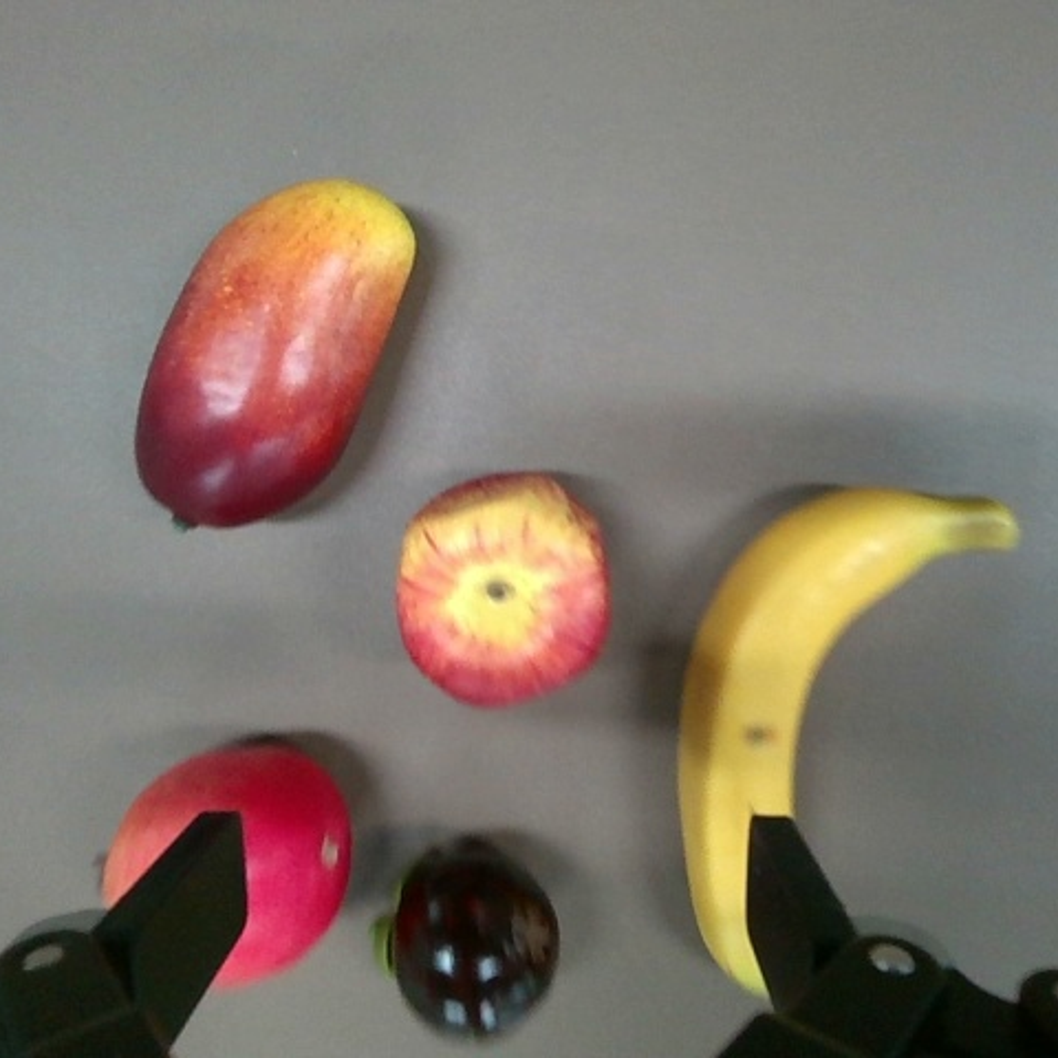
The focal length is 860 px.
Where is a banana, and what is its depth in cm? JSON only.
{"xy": [838, 552], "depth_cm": 27.2}
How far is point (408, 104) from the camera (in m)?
0.293
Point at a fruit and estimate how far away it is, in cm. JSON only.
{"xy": [281, 320], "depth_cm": 25.1}
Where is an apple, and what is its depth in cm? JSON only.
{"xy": [289, 805], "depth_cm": 27.7}
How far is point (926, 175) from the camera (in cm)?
28.9
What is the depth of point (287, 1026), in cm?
33.8
